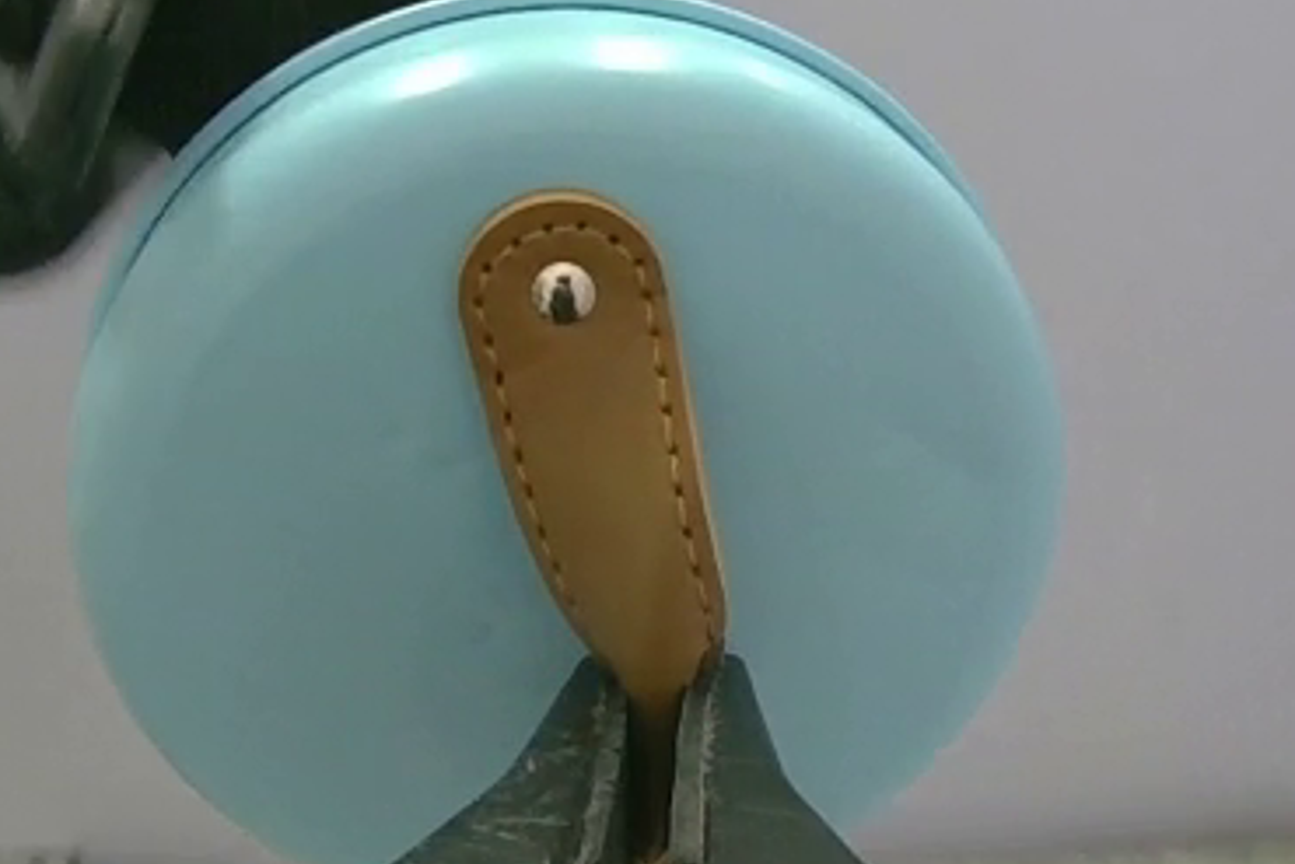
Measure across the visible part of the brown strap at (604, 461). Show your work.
True size ≈ 1.8 cm
Endpoints: (508, 486), (694, 439)
Size in the image = √((694 - 508)² + (486 - 439)²) = 192 px
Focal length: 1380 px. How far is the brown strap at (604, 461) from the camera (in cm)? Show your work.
Distance from the camera = focal length × true size / size in the image = 1380 × 1.8 / 192 = 12.9 cm
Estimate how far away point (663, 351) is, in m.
0.126
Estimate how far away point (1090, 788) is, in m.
0.812
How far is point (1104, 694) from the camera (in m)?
0.782
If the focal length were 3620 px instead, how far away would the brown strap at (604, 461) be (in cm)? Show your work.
Distance from the camera = focal length × true size / size in the image = 3620 × 1.8 / 192 = 33.9 cm
